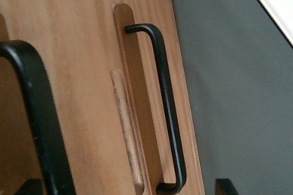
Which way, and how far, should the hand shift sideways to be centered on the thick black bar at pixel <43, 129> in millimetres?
left: 38mm

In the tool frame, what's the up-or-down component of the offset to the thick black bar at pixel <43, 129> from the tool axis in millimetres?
up: 34mm

